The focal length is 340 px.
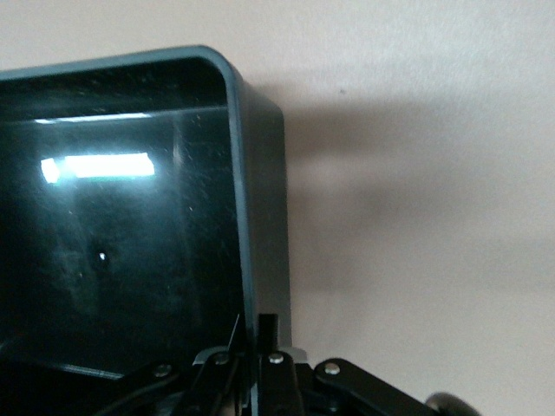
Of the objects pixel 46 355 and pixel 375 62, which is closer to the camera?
pixel 375 62

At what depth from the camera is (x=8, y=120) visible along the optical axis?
9.01 inches

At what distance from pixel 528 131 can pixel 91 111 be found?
24.7 cm

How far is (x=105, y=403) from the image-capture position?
9.4cm

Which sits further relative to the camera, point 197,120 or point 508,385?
point 508,385

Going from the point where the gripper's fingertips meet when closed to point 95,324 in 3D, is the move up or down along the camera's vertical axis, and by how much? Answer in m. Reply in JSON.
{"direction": "down", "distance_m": 0.033}

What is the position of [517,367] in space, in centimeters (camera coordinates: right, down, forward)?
(15.3, 10.2, 21.4)

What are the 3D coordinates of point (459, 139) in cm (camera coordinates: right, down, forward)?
(10.0, -3.9, 18.5)

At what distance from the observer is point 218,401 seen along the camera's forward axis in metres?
0.089

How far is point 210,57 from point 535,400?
0.279 metres

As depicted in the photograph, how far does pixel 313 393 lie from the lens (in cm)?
10.7

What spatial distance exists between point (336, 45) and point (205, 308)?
0.191 m

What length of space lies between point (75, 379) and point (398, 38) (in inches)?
13.18

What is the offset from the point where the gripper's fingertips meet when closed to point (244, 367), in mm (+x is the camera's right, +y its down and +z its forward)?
(-3, 1, -36)

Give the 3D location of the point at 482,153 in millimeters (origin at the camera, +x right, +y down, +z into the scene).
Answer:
(112, -31, 184)

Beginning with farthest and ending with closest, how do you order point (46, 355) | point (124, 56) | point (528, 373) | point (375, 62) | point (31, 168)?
point (46, 355)
point (31, 168)
point (528, 373)
point (375, 62)
point (124, 56)

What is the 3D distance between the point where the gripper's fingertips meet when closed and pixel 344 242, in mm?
88

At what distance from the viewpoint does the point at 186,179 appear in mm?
212

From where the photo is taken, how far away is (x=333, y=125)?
0.202 metres

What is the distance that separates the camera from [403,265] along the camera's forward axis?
0.705 feet

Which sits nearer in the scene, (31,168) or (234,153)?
(234,153)

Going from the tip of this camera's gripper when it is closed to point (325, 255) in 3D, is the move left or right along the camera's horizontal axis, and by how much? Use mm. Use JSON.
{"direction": "right", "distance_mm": 42}

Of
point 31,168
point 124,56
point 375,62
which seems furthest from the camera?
point 31,168

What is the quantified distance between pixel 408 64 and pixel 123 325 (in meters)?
0.268

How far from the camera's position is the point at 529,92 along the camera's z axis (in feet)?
0.557

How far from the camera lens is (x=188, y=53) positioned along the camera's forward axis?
0.101m

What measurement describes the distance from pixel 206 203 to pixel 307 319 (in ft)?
0.371
